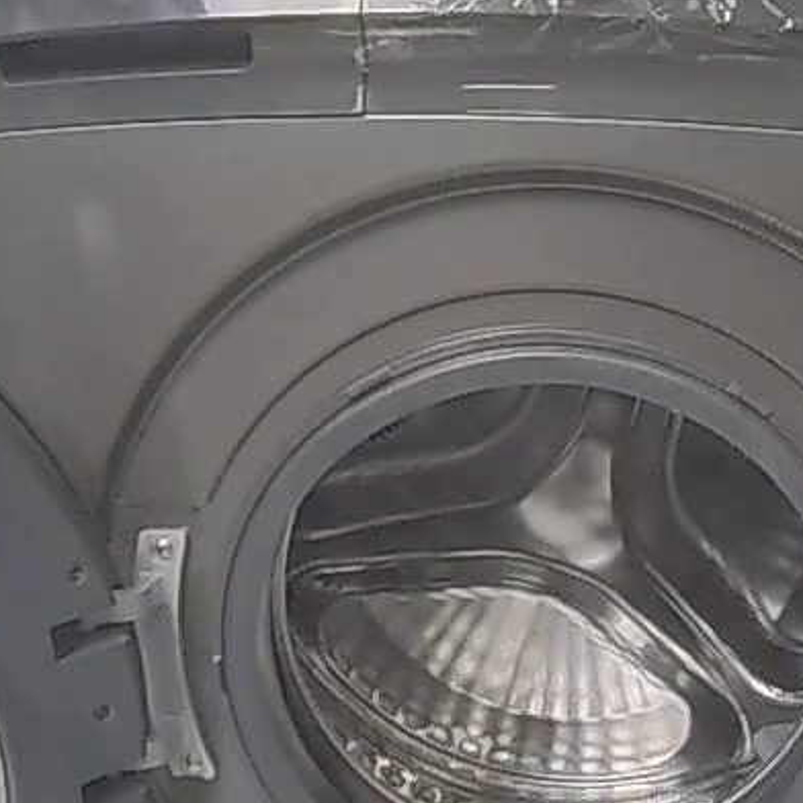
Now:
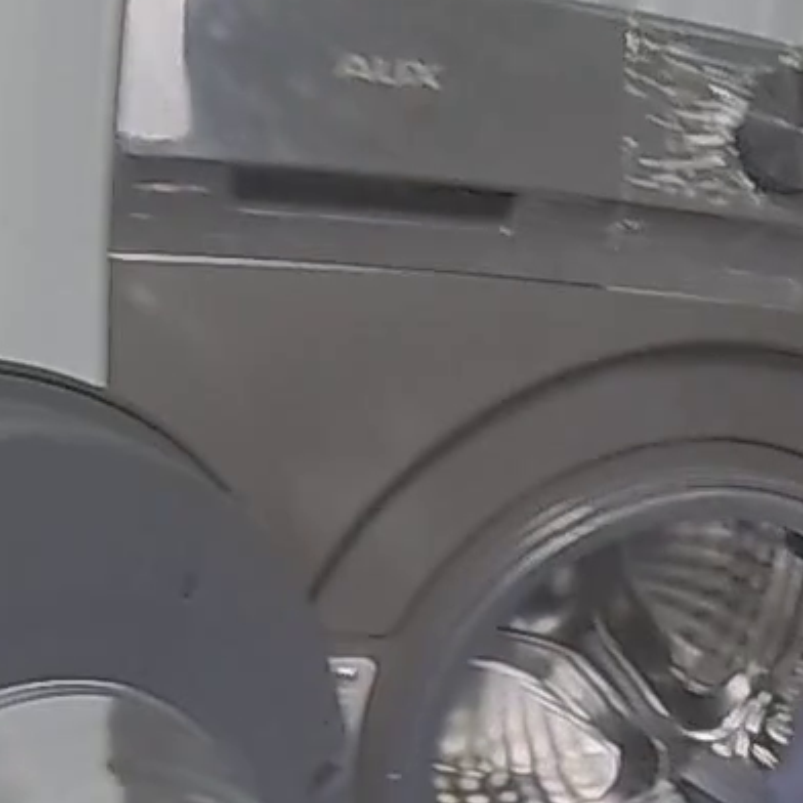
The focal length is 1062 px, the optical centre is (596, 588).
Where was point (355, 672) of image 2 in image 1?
[169, 545]
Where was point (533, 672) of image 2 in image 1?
[587, 613]
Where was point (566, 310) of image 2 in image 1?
[326, 148]
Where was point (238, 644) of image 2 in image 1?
out of view
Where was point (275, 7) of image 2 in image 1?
out of view
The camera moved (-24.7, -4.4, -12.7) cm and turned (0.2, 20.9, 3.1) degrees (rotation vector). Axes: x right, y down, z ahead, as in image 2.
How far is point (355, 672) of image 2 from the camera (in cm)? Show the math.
In image 1: (169, 545)
Lens distortion: too large to triangulate
Depth by eye ≈ 50.6 cm
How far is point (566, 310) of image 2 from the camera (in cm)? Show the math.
In image 1: (326, 148)
Lens distortion: too large to triangulate
Depth by eye ≈ 47.2 cm
